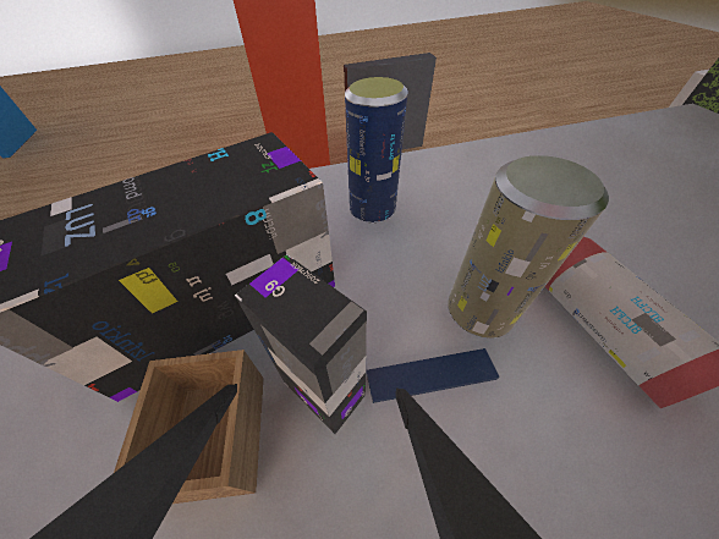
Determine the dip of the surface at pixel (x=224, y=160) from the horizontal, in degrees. 0°.
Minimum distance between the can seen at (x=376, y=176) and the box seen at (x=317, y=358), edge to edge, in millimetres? 153 mm.
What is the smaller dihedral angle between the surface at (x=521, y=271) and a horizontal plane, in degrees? 90°.
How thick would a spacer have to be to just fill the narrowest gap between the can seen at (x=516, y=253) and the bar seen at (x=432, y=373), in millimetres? 9 mm.
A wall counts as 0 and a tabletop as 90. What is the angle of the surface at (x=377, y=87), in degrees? 90°.
